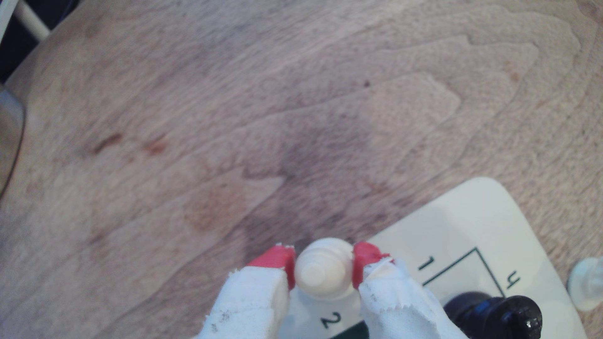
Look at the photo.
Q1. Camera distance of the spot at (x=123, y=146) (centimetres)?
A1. Roughly 17.3 centimetres from the viewpoint.

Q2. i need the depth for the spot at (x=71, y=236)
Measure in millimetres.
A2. Depth: 160 millimetres.

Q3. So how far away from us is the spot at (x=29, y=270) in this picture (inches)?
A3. The depth is 6.2 inches.

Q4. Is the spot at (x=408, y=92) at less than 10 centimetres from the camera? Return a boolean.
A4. false

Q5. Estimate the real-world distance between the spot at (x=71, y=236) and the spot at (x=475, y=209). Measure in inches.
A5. Close to 7.4 inches.

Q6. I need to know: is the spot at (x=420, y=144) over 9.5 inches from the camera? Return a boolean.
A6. false

